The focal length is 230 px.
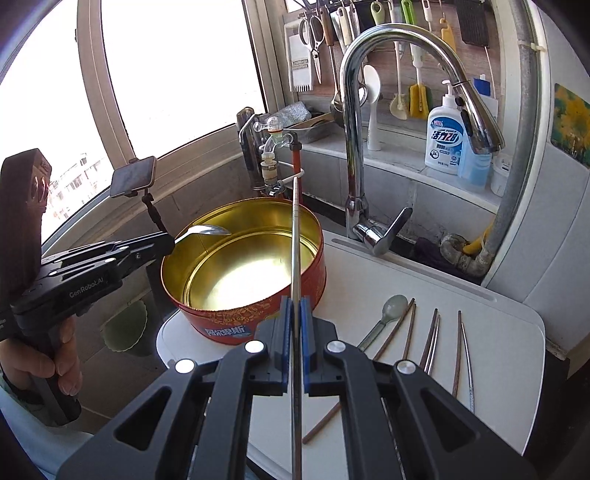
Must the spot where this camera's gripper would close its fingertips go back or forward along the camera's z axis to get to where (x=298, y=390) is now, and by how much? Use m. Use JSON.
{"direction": "back", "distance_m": 0.024}

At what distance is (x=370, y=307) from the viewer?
31.1 centimetres

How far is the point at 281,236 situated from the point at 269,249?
0.04 m

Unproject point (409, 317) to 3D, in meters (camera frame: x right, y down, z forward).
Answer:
(0.160, 0.103, 0.284)

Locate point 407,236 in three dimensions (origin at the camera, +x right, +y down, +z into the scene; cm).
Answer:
(25.2, -2.0, 47.4)

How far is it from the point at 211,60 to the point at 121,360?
0.93m

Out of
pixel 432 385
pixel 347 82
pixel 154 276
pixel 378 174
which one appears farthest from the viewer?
pixel 154 276

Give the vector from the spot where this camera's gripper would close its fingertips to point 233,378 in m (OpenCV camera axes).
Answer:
(-0.022, 0.006, -0.068)

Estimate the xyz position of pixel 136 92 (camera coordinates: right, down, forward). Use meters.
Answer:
(-0.433, -0.411, 0.385)

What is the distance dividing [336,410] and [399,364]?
203 mm

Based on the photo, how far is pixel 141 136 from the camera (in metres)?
0.46

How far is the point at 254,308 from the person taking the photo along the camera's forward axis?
244 mm

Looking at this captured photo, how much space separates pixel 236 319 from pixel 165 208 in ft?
1.52

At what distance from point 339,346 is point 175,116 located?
69.3 cm

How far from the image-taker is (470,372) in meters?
0.19

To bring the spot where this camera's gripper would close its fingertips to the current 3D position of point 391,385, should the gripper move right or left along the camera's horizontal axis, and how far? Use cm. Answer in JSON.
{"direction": "right", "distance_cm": 3.2}

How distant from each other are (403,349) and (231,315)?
22.1cm

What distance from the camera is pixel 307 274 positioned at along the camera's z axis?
27.3cm

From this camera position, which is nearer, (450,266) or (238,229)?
(450,266)

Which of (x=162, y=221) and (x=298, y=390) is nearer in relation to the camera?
(x=298, y=390)

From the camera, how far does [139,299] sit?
553 millimetres

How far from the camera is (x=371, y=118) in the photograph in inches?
17.65

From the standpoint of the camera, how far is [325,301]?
333mm

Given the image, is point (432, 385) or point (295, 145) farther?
point (295, 145)

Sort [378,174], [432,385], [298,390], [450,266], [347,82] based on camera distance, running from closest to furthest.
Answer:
1. [432,385]
2. [298,390]
3. [347,82]
4. [450,266]
5. [378,174]

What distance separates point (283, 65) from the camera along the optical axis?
58.0 centimetres

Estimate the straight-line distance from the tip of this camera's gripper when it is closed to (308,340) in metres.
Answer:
0.05
